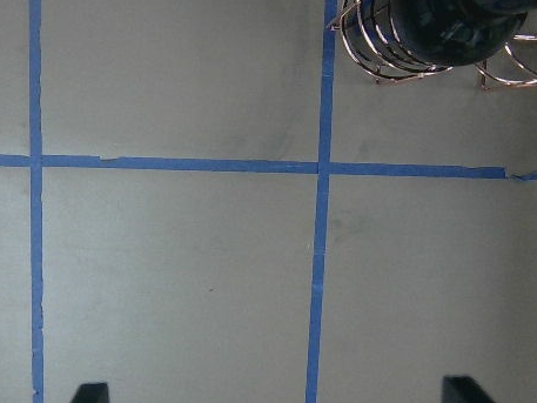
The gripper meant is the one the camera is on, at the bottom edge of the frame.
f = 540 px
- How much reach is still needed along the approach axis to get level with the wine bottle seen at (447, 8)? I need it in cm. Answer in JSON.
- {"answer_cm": 12.5}
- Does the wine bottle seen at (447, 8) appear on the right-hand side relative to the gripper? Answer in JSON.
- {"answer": true}
